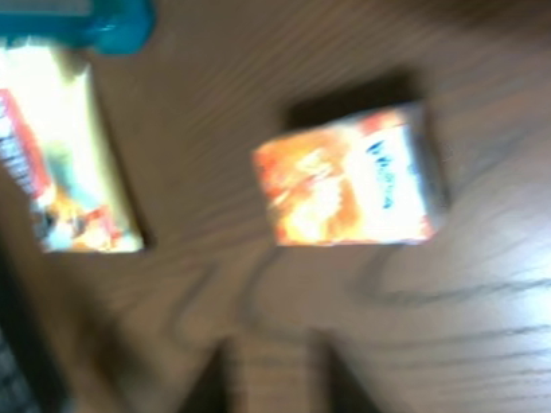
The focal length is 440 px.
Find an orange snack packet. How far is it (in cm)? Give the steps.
Pixel: (344, 174)
Endpoints: (271, 207), (432, 167)
Apparent span = √((432 − 271)² + (207 − 167)²) = 166 px
Real span ≈ 7.4 cm
Distance = focal length × real span ÷ apparent span = 440 × 7.4 ÷ 166 = 19.6 cm
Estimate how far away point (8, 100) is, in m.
0.310
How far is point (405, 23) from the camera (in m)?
0.177
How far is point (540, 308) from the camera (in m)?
0.178
